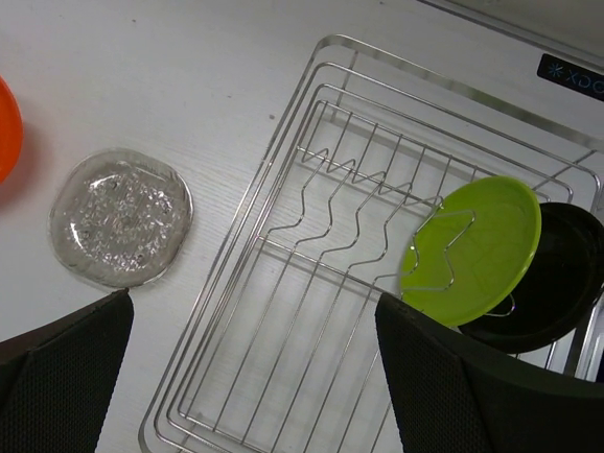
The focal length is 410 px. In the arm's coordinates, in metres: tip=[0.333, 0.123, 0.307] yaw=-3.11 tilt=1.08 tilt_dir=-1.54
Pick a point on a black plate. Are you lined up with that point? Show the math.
Black plate: at (558, 289)
Spot straight below the gripper: (259, 324)
Gap right in the picture ~ 0.243 m
Gap up in the picture ~ 0.026 m
Picture right, in the arm's axes = (cos(yaw), sin(yaw)) = (cos(-3.11), sin(-3.11)) = (-1.000, -0.032)
Picture up, in the arm's axes = (-sin(yaw), cos(yaw)) = (0.032, -1.000)
Move = gap right * picture right + gap up * picture up = 0.243 * (-1.000, -0.032) + 0.026 * (0.032, -1.000) = (-0.242, -0.034) m
New position = tip + move = (0.333, 0.123) + (-0.242, -0.034) = (0.091, 0.089) m
Distance to move = sqrt((-0.242)**2 + (-0.034)**2) = 0.244 m
Lined up (within 0.02 m)? 0.244 >= 0.02, so no
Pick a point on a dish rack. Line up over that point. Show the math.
Dish rack: at (271, 407)
Spot straight below the gripper: (259, 324)
Gap right in the picture ~ 0.013 m
Gap up in the picture ~ -0.085 m
Picture right, in the arm's axes = (cos(yaw), sin(yaw)) = (cos(-3.11), sin(-3.11)) = (-1.000, -0.032)
Picture up, in the arm's axes = (-sin(yaw), cos(yaw)) = (0.032, -1.000)
Move = gap right * picture right + gap up * picture up = 0.013 * (-1.000, -0.032) + (-0.085) * (0.032, -1.000) = (-0.016, 0.085) m
New position = tip + move = (0.333, 0.123) + (-0.016, 0.085) = (0.317, 0.208) m
Distance to move = sqrt((-0.016)**2 + 0.085**2) = 0.086 m
Lined up already (within 0.02 m)? 0.086 >= 0.02, so no
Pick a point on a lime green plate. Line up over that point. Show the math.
Lime green plate: at (493, 213)
Spot straight below the gripper: (259, 324)
Gap right in the picture ~ 0.207 m
Gap up in the picture ~ 0.097 m
Picture right, in the arm's axes = (cos(yaw), sin(yaw)) = (cos(-3.11), sin(-3.11)) = (-1.000, -0.032)
Picture up, in the arm's axes = (-sin(yaw), cos(yaw)) = (0.032, -1.000)
Move = gap right * picture right + gap up * picture up = 0.207 * (-1.000, -0.032) + 0.097 * (0.032, -1.000) = (-0.204, -0.104) m
New position = tip + move = (0.333, 0.123) + (-0.204, -0.104) = (0.129, 0.019) m
Distance to move = sqrt((-0.204)**2 + (-0.104)**2) = 0.229 m
Lined up already (within 0.02 m)? 0.229 >= 0.02, so no
